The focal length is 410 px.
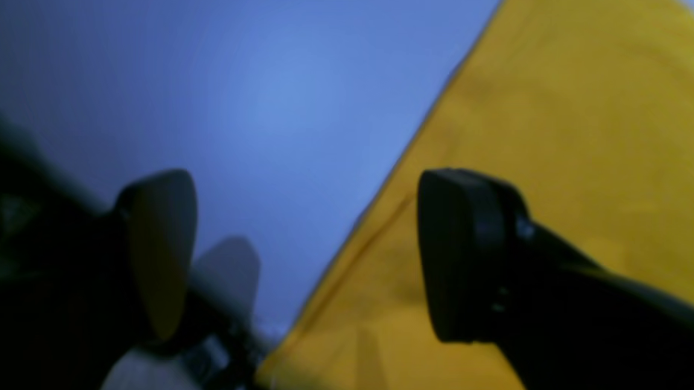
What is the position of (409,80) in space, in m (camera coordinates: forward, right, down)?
(0.248, 0.036, -0.068)

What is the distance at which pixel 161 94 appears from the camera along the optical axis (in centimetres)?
22.7

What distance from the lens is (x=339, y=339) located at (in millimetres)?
221

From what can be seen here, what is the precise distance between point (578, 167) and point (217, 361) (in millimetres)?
240

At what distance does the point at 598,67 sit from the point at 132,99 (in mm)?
287

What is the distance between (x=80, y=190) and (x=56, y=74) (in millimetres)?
69

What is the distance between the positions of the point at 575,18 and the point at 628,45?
0.040 metres

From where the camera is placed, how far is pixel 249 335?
8.47 inches

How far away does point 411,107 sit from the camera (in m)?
0.246

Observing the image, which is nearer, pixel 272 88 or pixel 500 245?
pixel 500 245

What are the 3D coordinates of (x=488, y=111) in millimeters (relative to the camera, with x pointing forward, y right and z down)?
(253, 85, -50)

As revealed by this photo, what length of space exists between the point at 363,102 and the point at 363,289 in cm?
10.9

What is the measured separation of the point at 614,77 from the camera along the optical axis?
0.896 feet

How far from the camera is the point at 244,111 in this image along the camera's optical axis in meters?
0.233

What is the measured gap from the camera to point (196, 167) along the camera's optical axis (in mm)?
224

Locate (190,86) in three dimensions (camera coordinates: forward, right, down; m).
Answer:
(0.230, -0.092, -0.063)

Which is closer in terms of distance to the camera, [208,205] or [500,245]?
[500,245]

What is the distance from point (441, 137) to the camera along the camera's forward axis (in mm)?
246

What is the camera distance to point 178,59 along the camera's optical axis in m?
0.231

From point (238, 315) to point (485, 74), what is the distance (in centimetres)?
20.4
